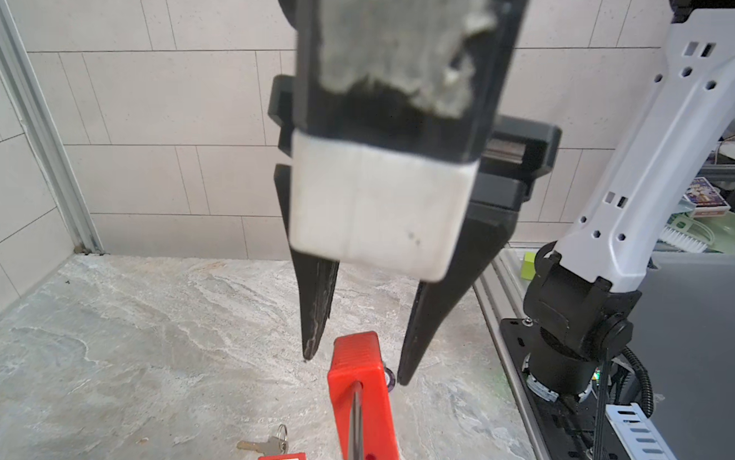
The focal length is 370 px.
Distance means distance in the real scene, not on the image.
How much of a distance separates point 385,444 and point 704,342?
587 millimetres

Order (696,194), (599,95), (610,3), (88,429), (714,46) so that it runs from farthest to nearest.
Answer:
(696,194), (599,95), (610,3), (88,429), (714,46)

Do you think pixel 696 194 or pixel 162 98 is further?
pixel 696 194

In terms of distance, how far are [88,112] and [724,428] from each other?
37.47 inches

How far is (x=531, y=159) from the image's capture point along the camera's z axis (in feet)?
0.41

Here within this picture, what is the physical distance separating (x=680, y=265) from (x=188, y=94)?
0.86m

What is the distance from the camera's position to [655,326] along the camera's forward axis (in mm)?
535

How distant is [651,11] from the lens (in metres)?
0.58

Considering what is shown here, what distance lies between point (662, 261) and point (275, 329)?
0.67 m

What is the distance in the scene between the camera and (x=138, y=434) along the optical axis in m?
0.36

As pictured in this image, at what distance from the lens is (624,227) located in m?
0.33

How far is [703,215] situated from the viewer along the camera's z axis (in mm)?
750

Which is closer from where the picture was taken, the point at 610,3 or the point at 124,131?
the point at 610,3

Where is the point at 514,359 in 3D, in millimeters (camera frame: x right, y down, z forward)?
(183, 154, 468)

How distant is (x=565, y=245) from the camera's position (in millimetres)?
367

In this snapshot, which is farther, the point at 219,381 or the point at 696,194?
the point at 696,194

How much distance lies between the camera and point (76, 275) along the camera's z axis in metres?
0.60

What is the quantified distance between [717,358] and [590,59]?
16.37 inches

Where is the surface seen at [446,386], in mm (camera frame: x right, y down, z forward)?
(93, 177, 437)

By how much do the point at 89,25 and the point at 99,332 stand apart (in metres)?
0.43

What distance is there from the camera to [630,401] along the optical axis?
0.43 m

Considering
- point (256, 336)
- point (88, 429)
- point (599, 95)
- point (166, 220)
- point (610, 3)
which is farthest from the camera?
point (166, 220)

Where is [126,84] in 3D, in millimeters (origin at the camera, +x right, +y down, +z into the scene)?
(-389, -215, 602)
